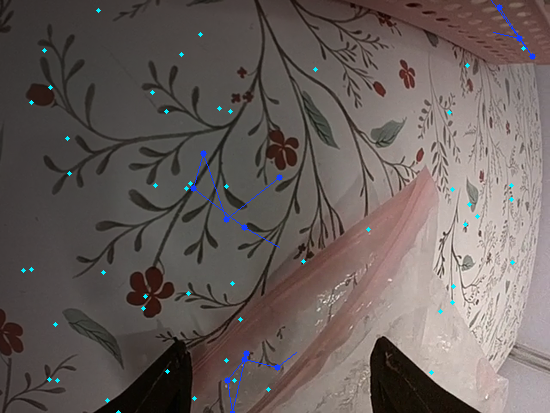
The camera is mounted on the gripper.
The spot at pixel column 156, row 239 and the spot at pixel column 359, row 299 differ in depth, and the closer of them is the spot at pixel column 156, row 239.
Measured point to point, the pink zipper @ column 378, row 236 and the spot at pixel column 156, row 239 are 10.9 centimetres apart.
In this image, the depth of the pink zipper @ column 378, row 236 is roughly 14.7 centimetres.
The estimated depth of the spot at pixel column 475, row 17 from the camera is 11.1 centimetres.
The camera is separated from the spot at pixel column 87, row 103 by 7.7 centimetres.
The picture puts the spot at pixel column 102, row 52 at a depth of 7.6 centimetres.
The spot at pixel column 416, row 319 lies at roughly 18.2 centimetres from the camera.
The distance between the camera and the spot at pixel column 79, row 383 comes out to 8.2 centimetres.
